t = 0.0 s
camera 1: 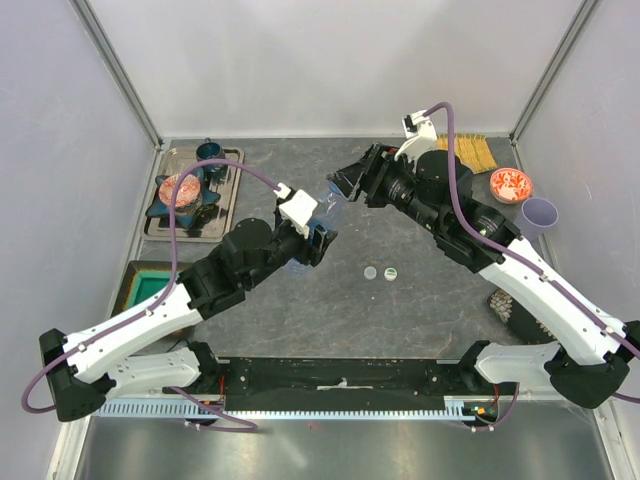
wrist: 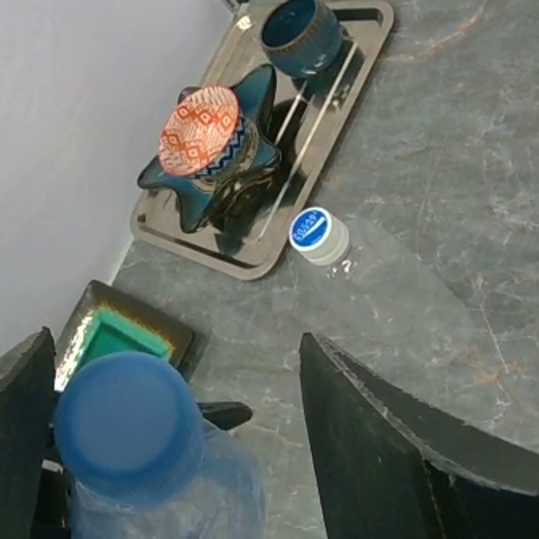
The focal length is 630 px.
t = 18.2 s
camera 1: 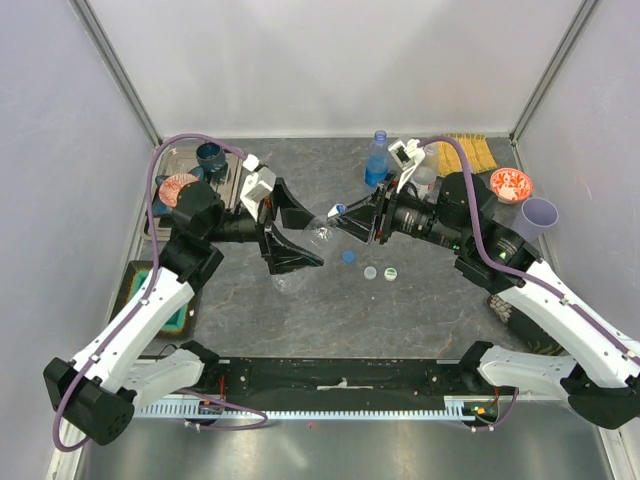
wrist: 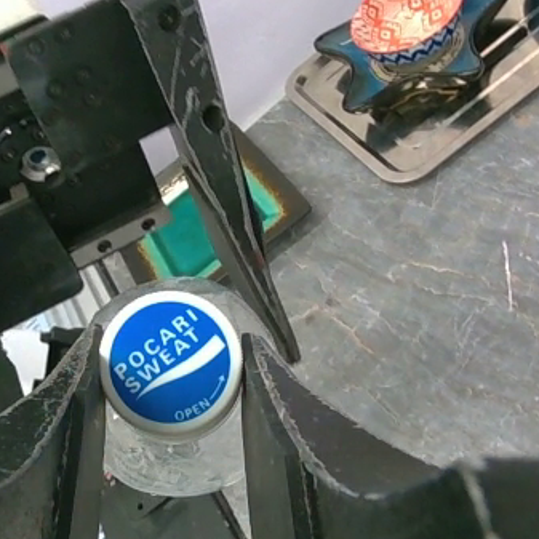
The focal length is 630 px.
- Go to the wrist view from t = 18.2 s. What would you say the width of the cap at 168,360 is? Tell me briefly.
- Edge to edge, the cap at 168,360 spans 2.9cm.
